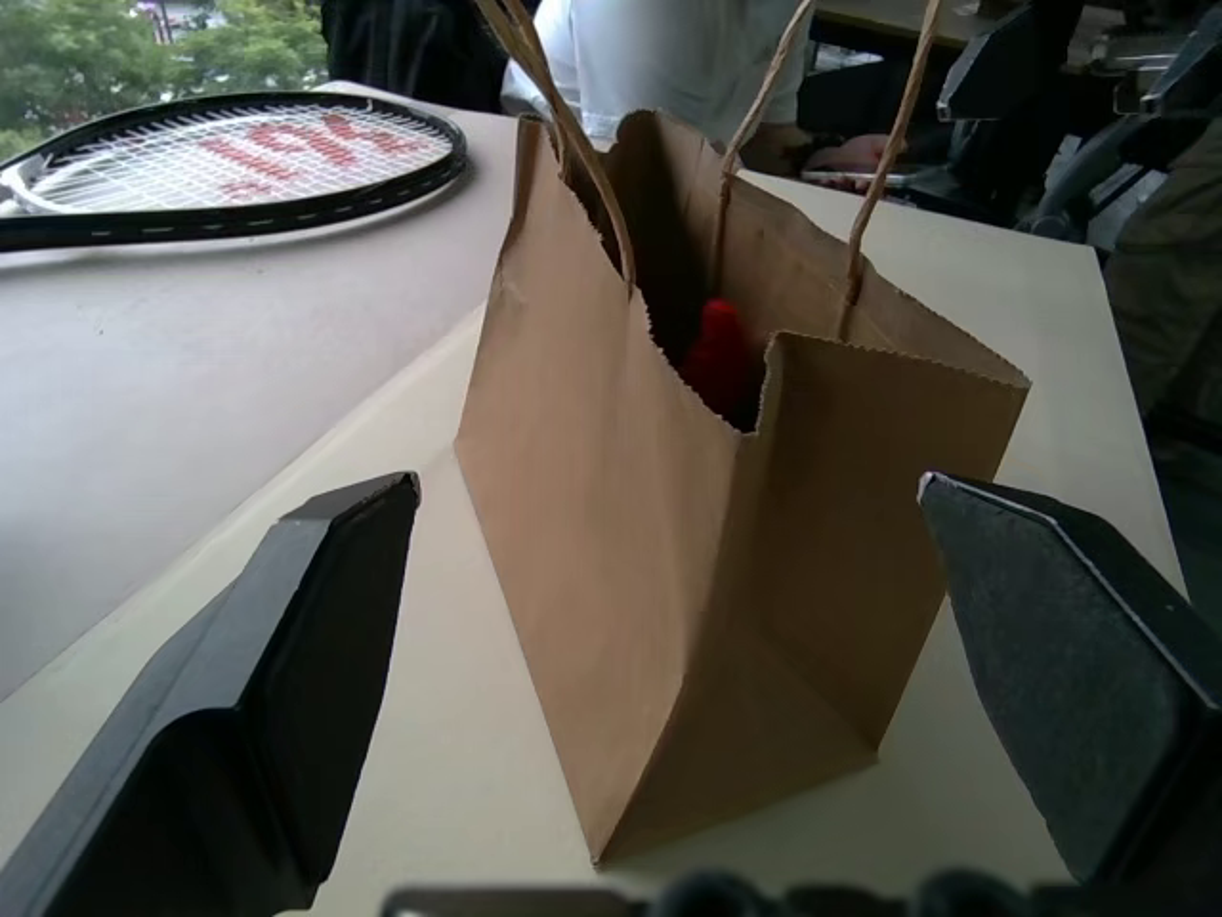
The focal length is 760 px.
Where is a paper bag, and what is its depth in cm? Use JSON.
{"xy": [722, 593], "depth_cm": 16.0}
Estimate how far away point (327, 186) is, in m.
0.552
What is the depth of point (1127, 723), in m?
0.066
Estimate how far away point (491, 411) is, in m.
0.305
